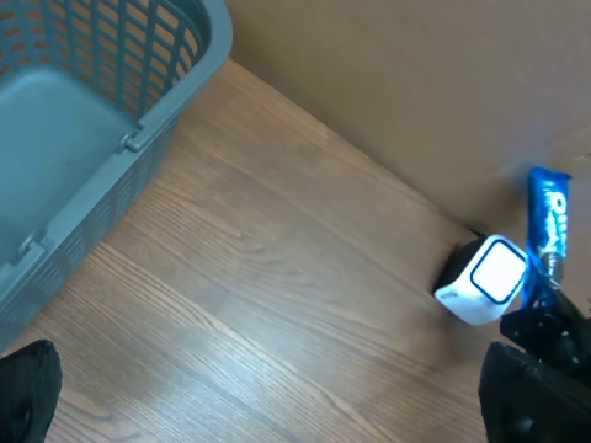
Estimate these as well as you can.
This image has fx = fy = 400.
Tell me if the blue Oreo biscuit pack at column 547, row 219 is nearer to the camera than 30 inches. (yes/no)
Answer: yes
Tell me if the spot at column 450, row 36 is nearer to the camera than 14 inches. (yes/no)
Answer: no
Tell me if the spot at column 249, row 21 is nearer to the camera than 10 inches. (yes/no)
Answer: no
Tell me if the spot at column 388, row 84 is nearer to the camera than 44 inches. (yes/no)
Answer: yes
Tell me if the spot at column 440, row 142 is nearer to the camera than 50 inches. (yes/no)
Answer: yes
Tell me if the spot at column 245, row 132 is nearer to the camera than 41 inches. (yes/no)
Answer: yes
